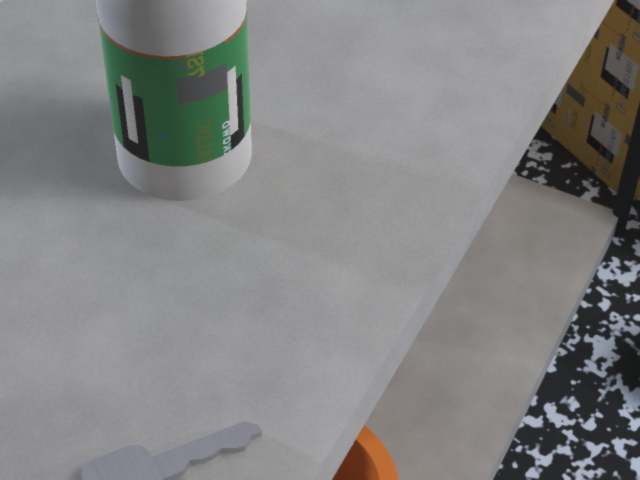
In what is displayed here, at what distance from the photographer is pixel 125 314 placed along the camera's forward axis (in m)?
0.391

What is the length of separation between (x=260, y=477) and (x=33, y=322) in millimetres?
83

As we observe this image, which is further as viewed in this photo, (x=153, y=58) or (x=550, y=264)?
(x=550, y=264)

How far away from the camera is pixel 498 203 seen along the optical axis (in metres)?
0.797

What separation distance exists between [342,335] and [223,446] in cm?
5.1

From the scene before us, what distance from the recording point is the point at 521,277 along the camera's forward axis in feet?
2.491

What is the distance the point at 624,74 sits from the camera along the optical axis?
0.772 meters

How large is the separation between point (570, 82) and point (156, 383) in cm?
50.2

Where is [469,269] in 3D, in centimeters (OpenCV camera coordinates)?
(8.3, 1.6, 76.3)

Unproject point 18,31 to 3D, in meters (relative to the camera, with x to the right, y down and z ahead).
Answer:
(-0.105, -0.073, 0.476)

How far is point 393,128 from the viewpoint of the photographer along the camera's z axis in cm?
44.5

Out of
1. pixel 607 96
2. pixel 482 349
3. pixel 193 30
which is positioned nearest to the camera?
pixel 193 30

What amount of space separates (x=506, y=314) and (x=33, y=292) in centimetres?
39.2

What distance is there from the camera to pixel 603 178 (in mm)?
831

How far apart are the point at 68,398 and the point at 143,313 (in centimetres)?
3.5

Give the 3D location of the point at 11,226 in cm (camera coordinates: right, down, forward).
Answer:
(-9.3, -0.4, 41.4)

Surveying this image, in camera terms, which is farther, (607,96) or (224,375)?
(607,96)

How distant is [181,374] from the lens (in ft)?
1.238

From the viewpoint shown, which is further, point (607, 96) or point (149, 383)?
point (607, 96)

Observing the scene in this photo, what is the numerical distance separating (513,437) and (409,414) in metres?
0.057

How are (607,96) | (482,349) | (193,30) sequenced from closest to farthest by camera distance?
(193,30), (482,349), (607,96)

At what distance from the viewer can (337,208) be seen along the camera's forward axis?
16.55 inches

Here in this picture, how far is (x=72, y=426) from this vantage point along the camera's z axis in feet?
1.199
